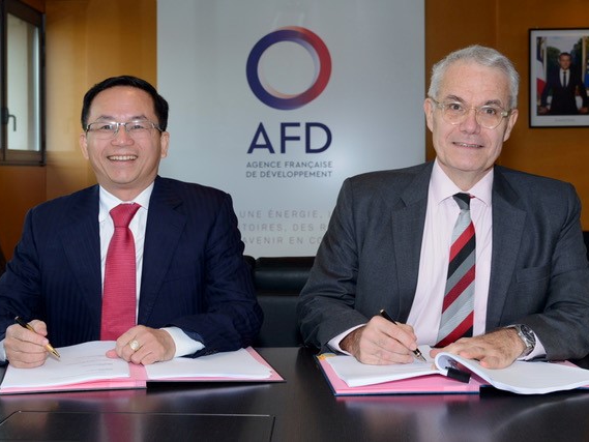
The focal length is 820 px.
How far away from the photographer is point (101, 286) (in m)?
2.26

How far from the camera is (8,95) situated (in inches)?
272

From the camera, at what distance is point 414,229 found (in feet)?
7.39

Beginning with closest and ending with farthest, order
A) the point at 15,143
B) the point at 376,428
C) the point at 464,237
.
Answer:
the point at 376,428 < the point at 464,237 < the point at 15,143

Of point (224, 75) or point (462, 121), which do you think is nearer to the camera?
point (462, 121)

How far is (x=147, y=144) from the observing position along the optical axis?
7.66ft

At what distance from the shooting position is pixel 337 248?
2.29m

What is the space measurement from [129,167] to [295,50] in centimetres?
536

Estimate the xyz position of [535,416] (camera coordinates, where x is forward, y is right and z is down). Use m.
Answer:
(1.47, 0.43, 0.35)

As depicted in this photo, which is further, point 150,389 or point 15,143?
point 15,143

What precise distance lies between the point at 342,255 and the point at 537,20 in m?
5.83

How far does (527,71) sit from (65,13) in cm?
429

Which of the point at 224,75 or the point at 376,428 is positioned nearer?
the point at 376,428

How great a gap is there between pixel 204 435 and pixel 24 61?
6597mm

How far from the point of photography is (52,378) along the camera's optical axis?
1669 mm

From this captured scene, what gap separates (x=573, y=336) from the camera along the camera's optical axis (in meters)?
1.95

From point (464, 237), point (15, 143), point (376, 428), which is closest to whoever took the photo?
point (376, 428)

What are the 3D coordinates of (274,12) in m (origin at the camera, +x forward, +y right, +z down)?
(7.48, -0.18, -1.90)

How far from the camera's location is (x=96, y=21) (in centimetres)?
768

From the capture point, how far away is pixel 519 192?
2.33 m

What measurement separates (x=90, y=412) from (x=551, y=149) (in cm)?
663

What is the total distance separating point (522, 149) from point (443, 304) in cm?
561

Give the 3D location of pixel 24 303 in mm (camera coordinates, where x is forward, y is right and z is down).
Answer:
(2264, -745, 228)
